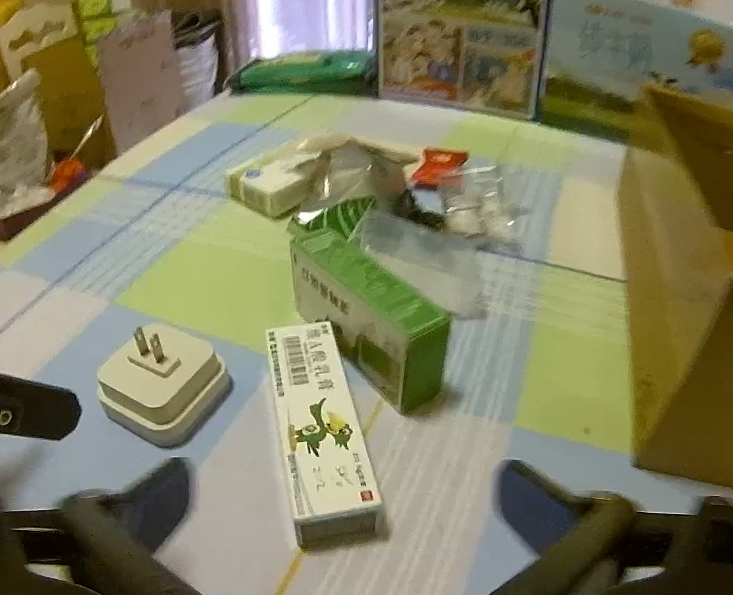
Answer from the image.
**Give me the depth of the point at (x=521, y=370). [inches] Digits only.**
12.3

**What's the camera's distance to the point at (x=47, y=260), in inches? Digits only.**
16.1

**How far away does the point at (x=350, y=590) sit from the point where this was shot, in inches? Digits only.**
8.0

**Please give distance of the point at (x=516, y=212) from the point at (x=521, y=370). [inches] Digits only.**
7.7

